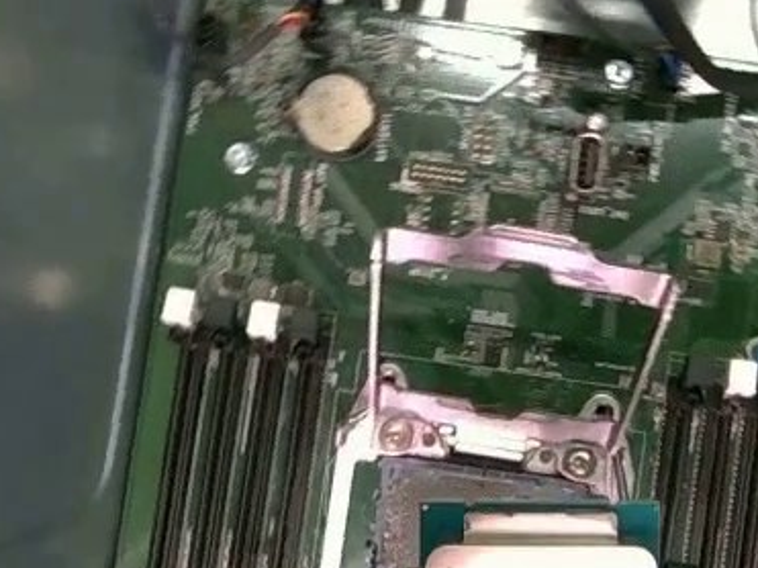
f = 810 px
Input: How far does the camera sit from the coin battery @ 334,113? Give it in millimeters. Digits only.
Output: 206
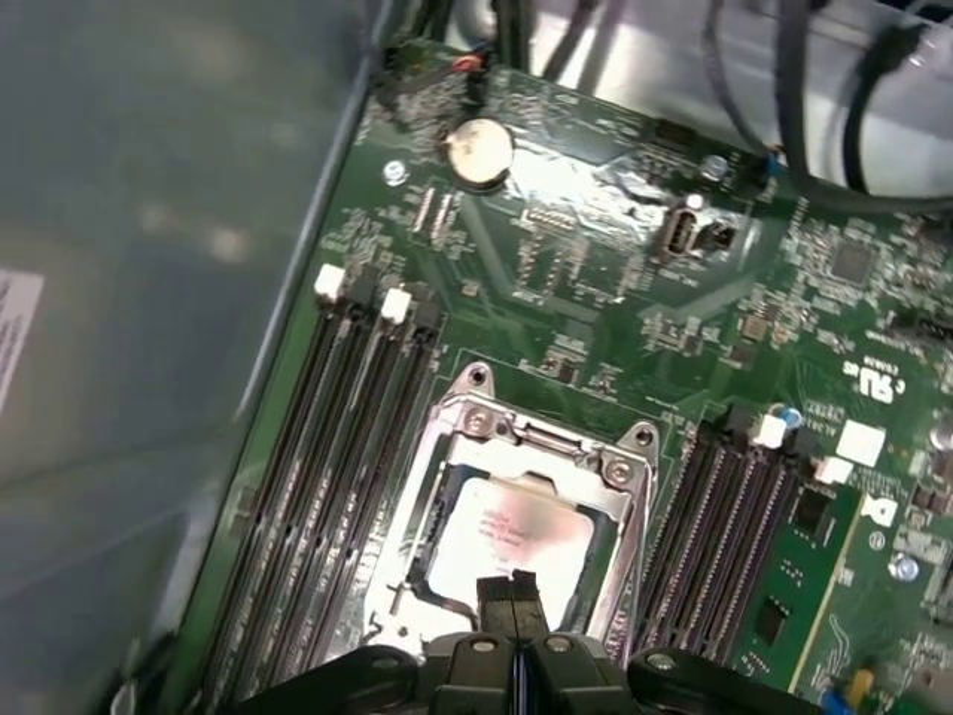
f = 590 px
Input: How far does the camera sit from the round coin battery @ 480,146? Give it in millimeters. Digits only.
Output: 181
